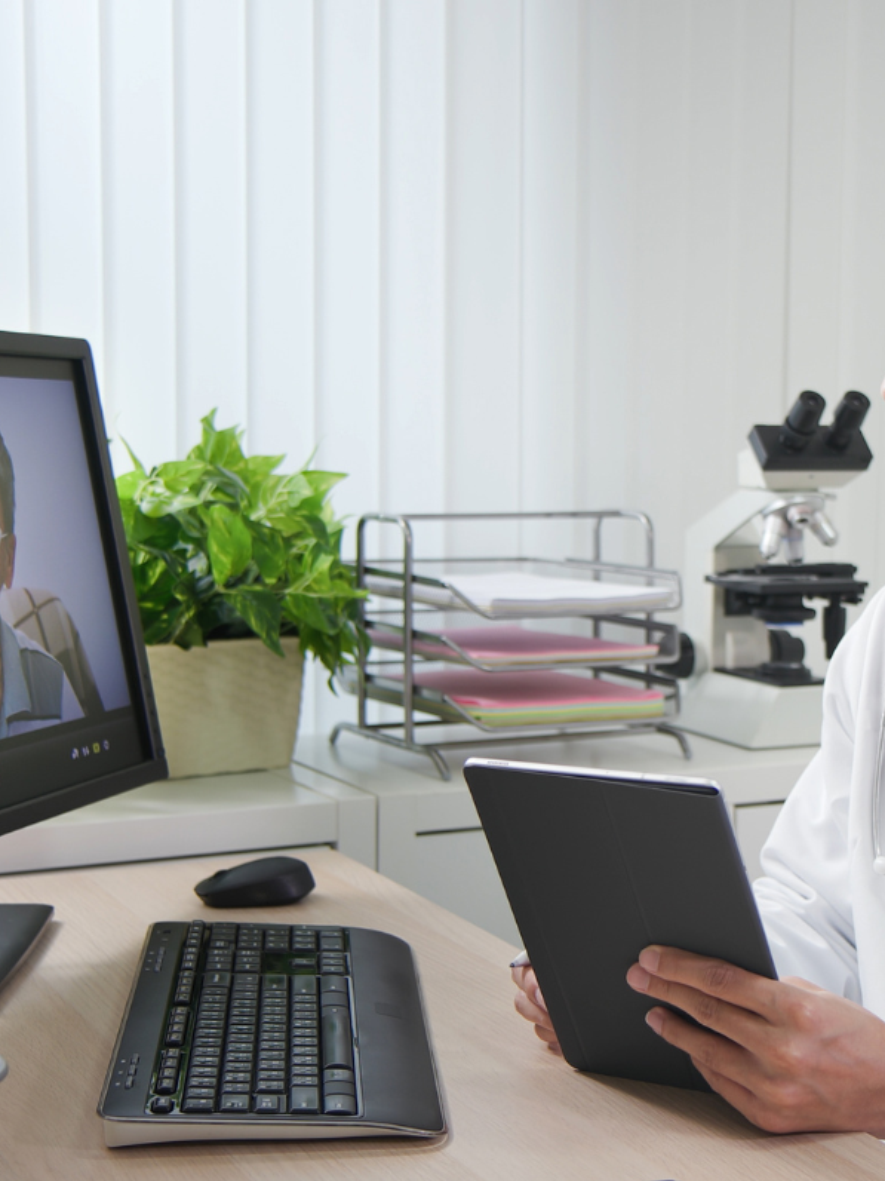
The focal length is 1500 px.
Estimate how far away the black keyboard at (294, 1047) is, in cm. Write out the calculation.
Endpoints: (96, 1107), (442, 1097)
True size ≈ 22.1 cm
Apparent size = √((442 − 96)² + (1107 − 1097)²) = 346 px
Depth = focal length × true size ÷ apparent size = 1500 × 22.1 ÷ 346 = 95.8 cm
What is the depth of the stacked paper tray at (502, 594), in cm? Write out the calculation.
Endpoints: (374, 594), (679, 594)
True size ≈ 37.3 cm
Apparent size = 679 − 374 = 305 px
Depth = focal length × true size ÷ apparent size = 1500 × 37.3 ÷ 305 = 183.4 cm
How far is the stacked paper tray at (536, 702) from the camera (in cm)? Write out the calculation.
Endpoints: (374, 693), (665, 698)
True size ≈ 36.2 cm
Apparent size = √((665 − 374)² + (698 − 693)²) = 291 px
Depth = focal length × true size ÷ apparent size = 1500 × 36.2 ÷ 291 = 186.6 cm
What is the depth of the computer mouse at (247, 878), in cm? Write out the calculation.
Endpoints: (194, 889), (313, 876)
True size ≈ 10.4 cm
Apparent size = √((313 − 194)² + (889 − 876)²) = 120 px
Depth = focal length × true size ÷ apparent size = 1500 × 10.4 ÷ 120 = 130.0 cm
